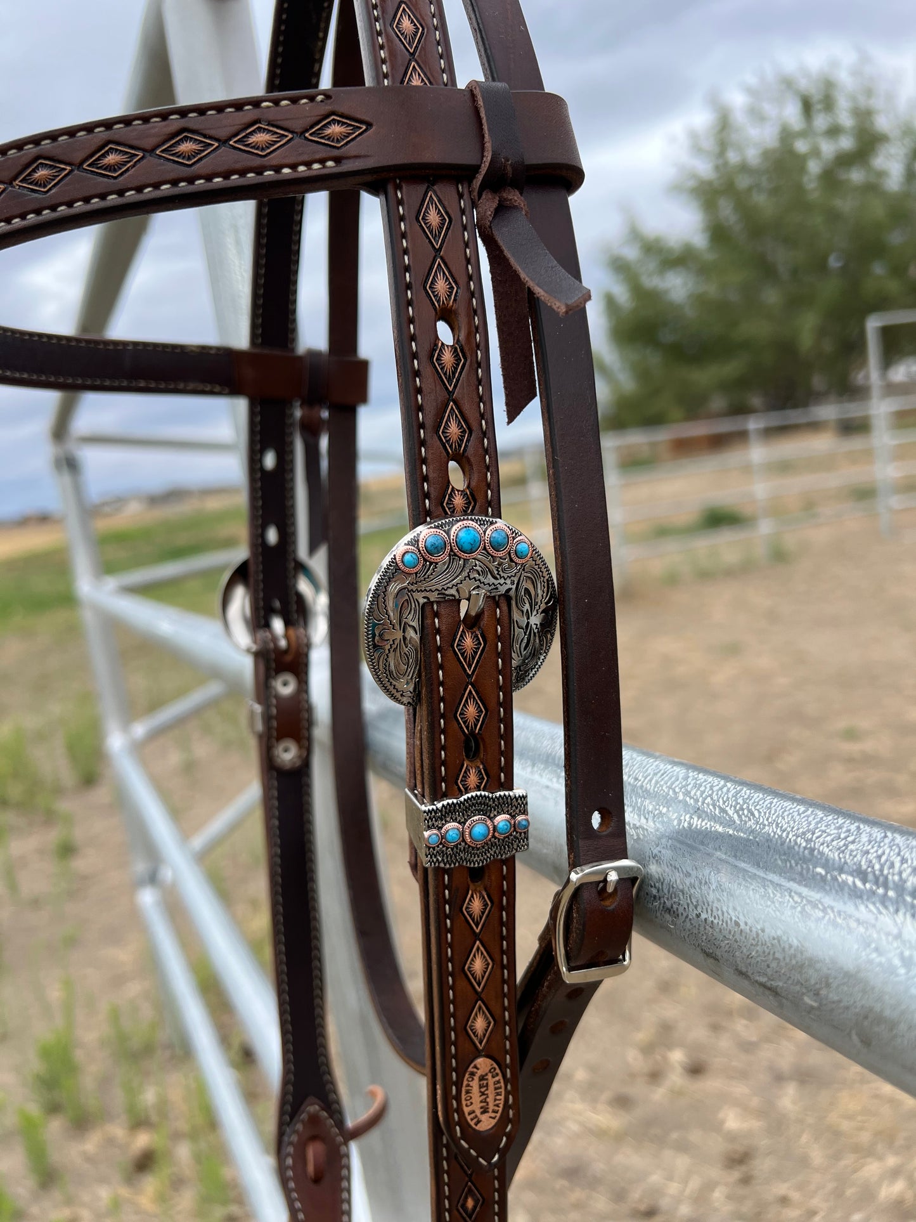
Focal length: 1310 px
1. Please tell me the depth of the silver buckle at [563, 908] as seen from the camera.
40.5cm
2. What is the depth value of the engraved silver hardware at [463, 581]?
40.2cm
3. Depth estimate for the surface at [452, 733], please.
41.9cm
